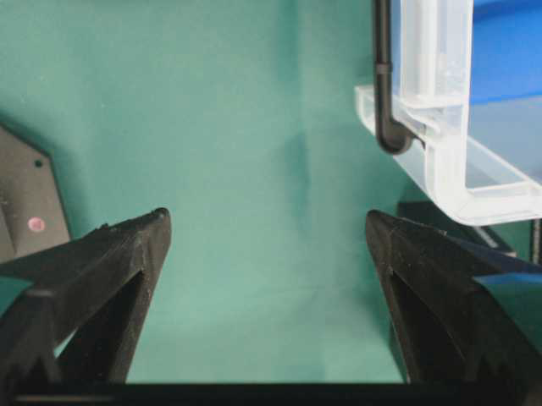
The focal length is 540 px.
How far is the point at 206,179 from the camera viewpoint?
398mm

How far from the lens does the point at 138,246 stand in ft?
0.452

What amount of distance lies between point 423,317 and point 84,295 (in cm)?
8.0

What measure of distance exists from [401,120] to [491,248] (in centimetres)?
11.9

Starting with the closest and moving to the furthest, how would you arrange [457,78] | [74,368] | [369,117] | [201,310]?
1. [74,368]
2. [457,78]
3. [369,117]
4. [201,310]

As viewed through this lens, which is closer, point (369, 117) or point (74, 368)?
point (74, 368)

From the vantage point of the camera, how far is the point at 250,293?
1.444ft

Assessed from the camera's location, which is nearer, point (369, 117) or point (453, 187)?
point (453, 187)

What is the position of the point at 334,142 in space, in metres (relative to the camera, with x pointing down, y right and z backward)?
(-0.042, 0.053, -0.397)

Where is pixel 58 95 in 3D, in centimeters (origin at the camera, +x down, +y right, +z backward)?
(-7.1, -13.8, -36.5)

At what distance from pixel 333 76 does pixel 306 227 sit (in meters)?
0.118

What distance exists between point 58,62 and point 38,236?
0.415 ft

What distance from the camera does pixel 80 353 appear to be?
129mm

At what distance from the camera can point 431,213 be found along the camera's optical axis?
0.407m

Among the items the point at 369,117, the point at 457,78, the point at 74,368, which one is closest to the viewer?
the point at 74,368

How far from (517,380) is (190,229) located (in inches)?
13.43

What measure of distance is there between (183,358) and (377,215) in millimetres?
349

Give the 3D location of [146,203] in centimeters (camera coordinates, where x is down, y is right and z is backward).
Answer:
(0.3, -8.6, -40.1)

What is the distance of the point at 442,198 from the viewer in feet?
0.805

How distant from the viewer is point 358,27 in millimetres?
367

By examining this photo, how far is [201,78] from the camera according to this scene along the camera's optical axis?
369 millimetres

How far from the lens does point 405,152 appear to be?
0.297 metres

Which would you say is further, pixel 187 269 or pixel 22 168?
pixel 187 269
